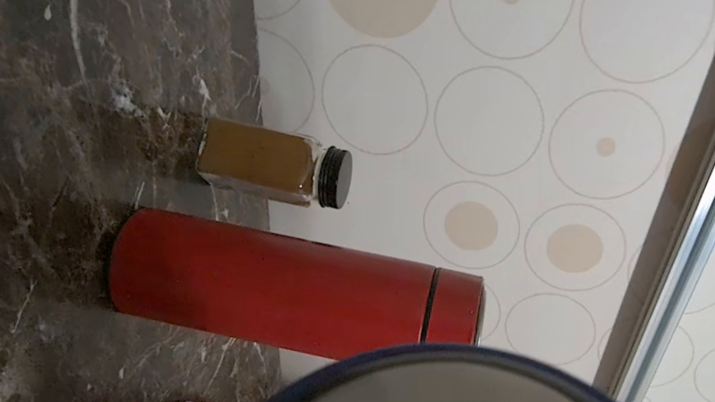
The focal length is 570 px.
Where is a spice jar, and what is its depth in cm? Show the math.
Pixel: (282, 166)
Edge pixels: (200, 148), (349, 181)
Span in pixels = √((349 - 200)² + (181 - 148)²) = 153 px
True span ≈ 11.2 cm
Depth = focal length · true span / span in pixels = 570 · 11.2 / 153 = 41.7 cm
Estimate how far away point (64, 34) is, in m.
0.273
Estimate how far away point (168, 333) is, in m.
0.426
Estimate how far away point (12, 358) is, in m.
0.277
